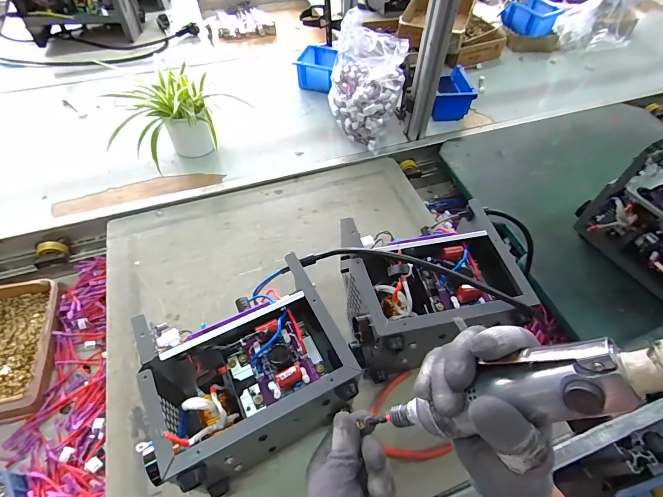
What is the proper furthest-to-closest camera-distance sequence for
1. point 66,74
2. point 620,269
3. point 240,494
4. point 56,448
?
point 66,74
point 620,269
point 56,448
point 240,494

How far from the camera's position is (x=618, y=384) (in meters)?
0.19

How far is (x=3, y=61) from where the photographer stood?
43.26 inches

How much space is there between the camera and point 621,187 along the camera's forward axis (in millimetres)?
575

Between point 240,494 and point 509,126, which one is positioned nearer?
point 240,494

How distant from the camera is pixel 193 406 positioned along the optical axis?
0.38 meters

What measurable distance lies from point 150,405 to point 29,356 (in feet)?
1.27

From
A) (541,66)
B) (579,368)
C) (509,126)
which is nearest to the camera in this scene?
(579,368)

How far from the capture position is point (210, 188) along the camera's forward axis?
74.3 cm

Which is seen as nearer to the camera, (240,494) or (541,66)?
(240,494)

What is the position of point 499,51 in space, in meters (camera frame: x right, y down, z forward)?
(0.499, -0.586, 1.058)

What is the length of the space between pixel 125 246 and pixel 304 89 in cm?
58.4

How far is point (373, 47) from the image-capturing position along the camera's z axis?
753mm

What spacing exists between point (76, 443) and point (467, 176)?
0.82 meters

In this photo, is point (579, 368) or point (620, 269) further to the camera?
point (620, 269)

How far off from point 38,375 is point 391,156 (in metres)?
0.76

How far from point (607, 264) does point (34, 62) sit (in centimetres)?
154.9

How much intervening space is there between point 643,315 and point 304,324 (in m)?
0.55

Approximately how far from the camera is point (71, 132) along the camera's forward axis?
849mm

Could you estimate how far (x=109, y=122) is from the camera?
0.86m

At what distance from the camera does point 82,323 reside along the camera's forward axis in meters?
0.64

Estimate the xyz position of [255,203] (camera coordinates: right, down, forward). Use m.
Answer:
(-0.150, -0.089, 0.719)

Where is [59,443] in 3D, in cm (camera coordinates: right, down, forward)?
(-38.9, 27.9, 52.7)
